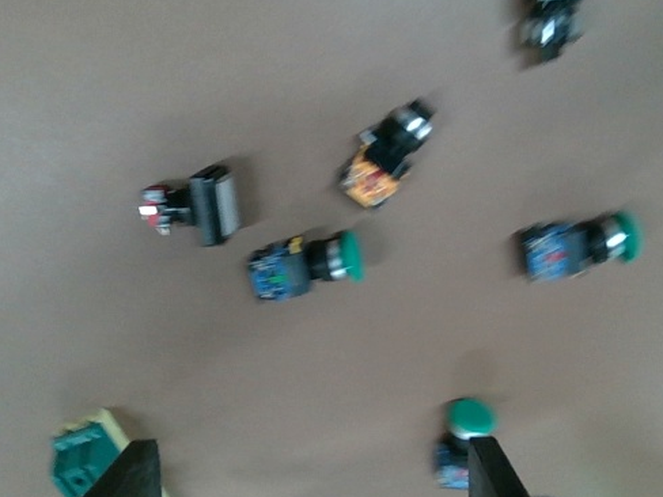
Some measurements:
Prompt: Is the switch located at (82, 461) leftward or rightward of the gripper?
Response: Left, I think.

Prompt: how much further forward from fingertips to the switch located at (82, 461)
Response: 23.7 cm more.

